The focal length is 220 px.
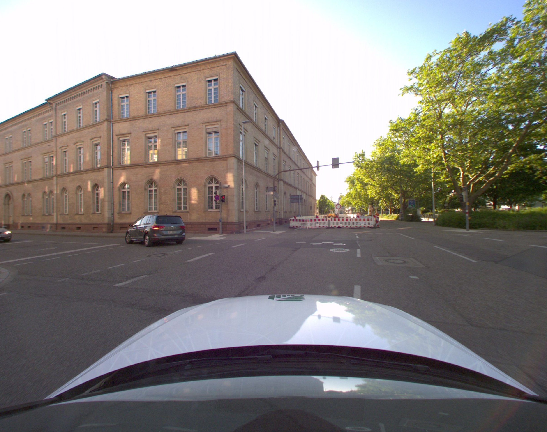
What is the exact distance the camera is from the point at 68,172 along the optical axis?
23254mm

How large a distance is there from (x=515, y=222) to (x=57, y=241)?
3193 centimetres

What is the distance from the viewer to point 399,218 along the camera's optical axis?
38.8 meters

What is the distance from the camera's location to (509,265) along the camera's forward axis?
5.67 meters

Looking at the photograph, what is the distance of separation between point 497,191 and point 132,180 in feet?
150

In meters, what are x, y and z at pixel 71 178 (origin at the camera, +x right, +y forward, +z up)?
(-20.36, 23.04, 3.79)

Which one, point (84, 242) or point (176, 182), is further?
point (176, 182)

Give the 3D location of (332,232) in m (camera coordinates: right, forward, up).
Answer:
(4.65, 17.09, -1.25)

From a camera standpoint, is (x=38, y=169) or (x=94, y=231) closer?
(x=94, y=231)

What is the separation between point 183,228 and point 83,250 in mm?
4563

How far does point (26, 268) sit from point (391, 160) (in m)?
37.1

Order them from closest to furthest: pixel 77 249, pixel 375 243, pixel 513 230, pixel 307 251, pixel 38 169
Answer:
pixel 307 251
pixel 375 243
pixel 77 249
pixel 513 230
pixel 38 169

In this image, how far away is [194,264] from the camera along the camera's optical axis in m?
6.88

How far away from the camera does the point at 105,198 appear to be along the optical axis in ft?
66.7

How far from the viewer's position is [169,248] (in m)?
10.2

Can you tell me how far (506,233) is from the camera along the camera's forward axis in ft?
47.2

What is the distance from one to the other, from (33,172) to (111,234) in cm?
1826

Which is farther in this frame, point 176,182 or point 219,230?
point 176,182

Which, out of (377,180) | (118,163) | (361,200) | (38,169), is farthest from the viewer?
(361,200)

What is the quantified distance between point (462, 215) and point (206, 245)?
70.7ft

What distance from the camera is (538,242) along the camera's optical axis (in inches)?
366

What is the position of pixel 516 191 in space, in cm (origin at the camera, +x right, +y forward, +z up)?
(3203, 2729, 317)

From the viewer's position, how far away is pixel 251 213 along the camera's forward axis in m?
20.1
